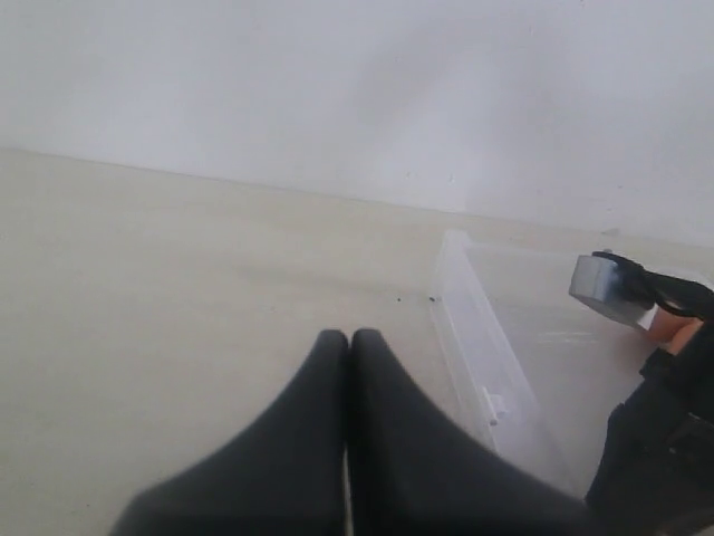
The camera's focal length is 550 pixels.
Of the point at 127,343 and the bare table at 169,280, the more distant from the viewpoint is the bare table at 169,280.
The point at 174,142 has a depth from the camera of 23.9 inches.
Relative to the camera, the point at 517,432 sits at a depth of 11.5 inches.
